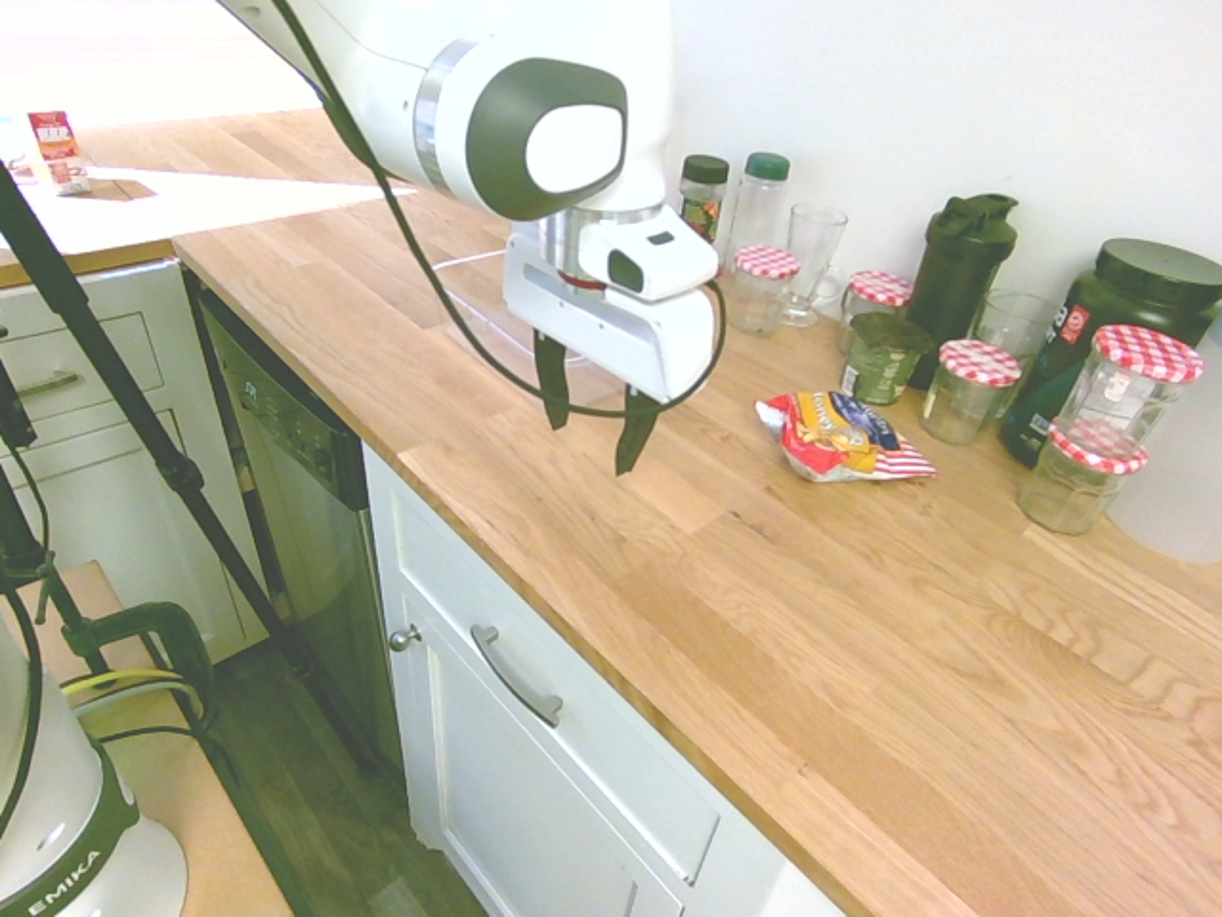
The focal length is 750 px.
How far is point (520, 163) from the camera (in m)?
0.40
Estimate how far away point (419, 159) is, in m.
0.43
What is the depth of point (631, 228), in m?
0.50
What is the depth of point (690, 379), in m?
0.53
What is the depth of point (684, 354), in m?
0.51
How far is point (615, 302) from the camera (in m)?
0.53
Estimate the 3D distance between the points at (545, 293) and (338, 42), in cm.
22.0
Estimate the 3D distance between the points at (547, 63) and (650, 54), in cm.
8.3
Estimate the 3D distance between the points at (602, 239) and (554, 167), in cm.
8.5
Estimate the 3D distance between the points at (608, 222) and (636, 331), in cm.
7.7
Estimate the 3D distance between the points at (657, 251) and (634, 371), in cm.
9.0
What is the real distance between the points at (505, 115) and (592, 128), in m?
0.05
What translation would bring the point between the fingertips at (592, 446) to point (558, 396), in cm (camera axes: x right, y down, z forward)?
-3.0, -4.3, 0.0
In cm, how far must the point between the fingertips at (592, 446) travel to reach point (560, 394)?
5.3
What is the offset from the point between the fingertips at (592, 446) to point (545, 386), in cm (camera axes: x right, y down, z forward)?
-4.1, -5.1, -0.2
